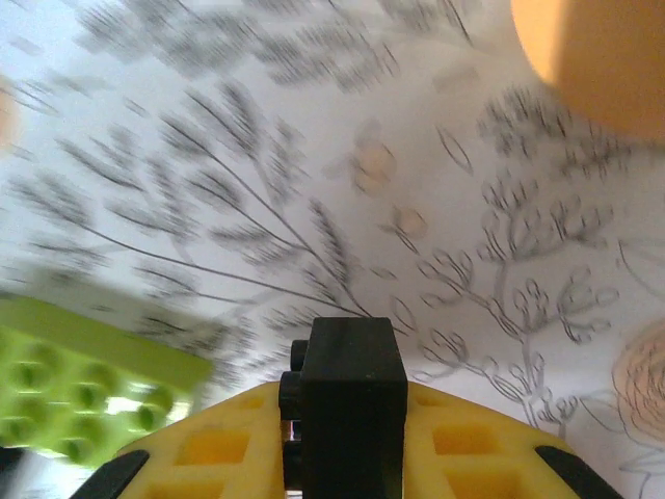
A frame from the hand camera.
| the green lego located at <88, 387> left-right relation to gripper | left |
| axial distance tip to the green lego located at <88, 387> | 1 centimeter |
